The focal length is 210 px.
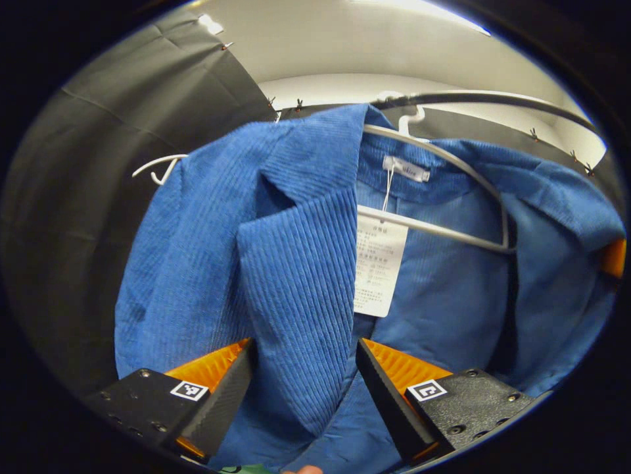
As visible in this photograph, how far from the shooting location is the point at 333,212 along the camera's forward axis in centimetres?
12.0

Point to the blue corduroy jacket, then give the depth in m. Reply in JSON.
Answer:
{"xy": [284, 263], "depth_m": 0.113}

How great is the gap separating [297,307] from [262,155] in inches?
4.91

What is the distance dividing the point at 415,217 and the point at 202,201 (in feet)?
0.552

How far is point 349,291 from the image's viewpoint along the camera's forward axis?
111 mm

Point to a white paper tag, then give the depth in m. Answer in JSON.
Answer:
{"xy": [378, 266], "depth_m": 0.154}

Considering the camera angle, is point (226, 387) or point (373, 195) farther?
point (373, 195)

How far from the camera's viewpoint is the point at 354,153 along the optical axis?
0.129 m

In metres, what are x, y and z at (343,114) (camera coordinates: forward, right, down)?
(0.144, 0.024, -0.114)

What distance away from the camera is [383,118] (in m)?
0.173

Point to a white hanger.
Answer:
[449, 158]

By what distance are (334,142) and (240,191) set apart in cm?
7.7

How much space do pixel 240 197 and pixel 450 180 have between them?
181mm

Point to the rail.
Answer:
[482,99]

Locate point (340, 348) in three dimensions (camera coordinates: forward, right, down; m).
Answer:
(0.104, 0.014, 0.072)

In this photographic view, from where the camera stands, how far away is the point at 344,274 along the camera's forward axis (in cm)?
11.3

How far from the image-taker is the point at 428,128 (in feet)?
2.251

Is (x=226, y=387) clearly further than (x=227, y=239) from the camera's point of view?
No

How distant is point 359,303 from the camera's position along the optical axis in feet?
0.491

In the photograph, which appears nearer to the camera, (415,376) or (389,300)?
(415,376)

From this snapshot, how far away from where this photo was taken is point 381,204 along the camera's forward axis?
17.6cm
